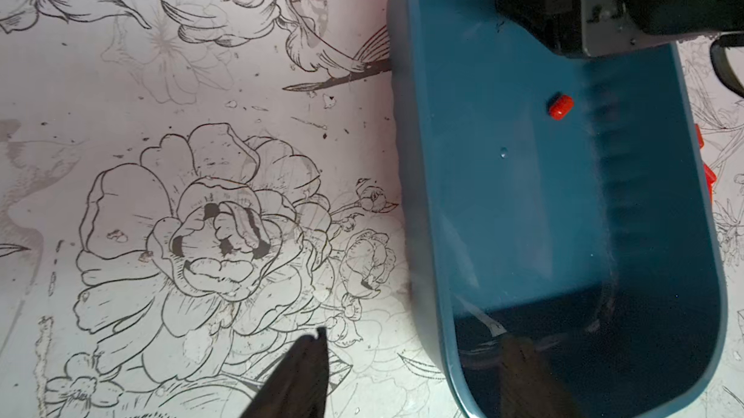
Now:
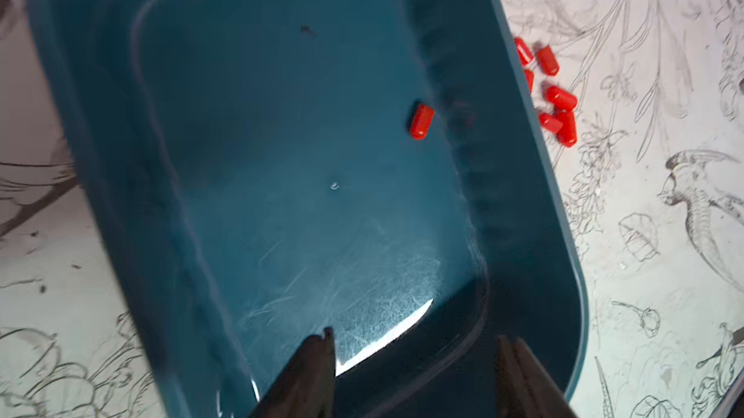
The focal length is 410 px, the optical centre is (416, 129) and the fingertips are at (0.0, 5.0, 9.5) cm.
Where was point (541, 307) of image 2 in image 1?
[676, 321]
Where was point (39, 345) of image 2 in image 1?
[310, 172]
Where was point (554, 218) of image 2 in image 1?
[707, 238]
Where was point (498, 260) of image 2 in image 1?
[628, 275]
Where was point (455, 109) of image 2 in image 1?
[608, 122]
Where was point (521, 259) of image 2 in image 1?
[659, 272]
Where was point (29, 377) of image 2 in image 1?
[298, 191]
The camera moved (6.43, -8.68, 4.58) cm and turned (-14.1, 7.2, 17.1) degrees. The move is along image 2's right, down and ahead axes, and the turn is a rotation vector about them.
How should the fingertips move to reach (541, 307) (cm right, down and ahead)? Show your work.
Match in image 1: (676, 321)
Lens distortion: small
Without the rotation = (676, 321) rotated by (14.1, -7.2, -17.1) degrees = (622, 136)
Shift in y = 136 - 307 = -171 px
Pixels from centre = 136 - 129 = 7 px
Depth = (focal length * move down - pixels from centre * move ahead) / shift = (410 * (-8.68) - 7 * 4.58) / (-171) = (-3558.8 - 32.06) / (-171) = -3590.86 / (-171) = 21.0 cm
Right of the camera ≈ 6.5 cm
Down from the camera ≈ 8.6 cm
From the fingertips = (right, down, depth) - fingertips = (6.5, 8.6, 21.0) - (0.0, 5.0, 9.5) = (6.5, 3.6, 11.5) cm
Between the fingers? no
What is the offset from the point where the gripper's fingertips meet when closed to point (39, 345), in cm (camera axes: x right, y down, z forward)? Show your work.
Match in image 1: (310, 172)
Lens distortion: small
Without the rotation = (310, 172) rotated by (14.1, -7.2, -17.1) degrees = (257, 110)
Shift in y = 110 - 345 = -235 px
Pixels from centre = 110 - 129 = -19 px
Depth = (focal length * move down - pixels from centre * move ahead) / shift = (410 * (-8.68) - (-19) * 4.58) / (-235) = (-3558.8 - (-87.02)) / (-235) = -3471.78 / (-235) = 14.8 cm
Right of the camera ≈ -13.6 cm
Down from the camera ≈ 7.3 cm
From the fingertips = (right, down, depth) - fingertips = (-13.6, 7.3, 14.8) - (0.0, 5.0, 9.5) = (-13.6, 2.3, 5.3) cm
Between the fingers? no
